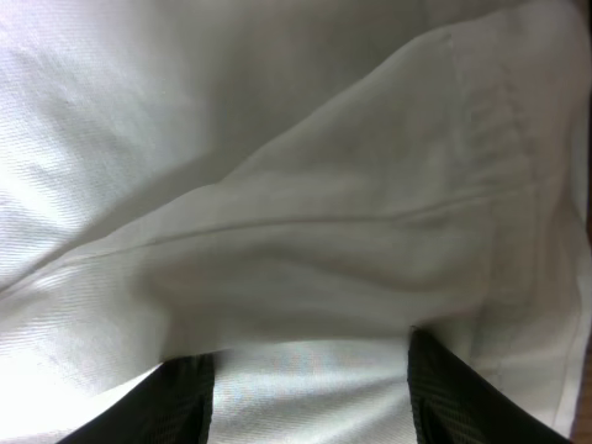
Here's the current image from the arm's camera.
From the camera's viewpoint, the closer of the surface at (10, 89) and the surface at (28, 406) is the surface at (10, 89).
From the viewpoint of this photo, the surface at (329, 31) is 0.07 m away.
The depth of the surface at (249, 35) is 0.07 m.
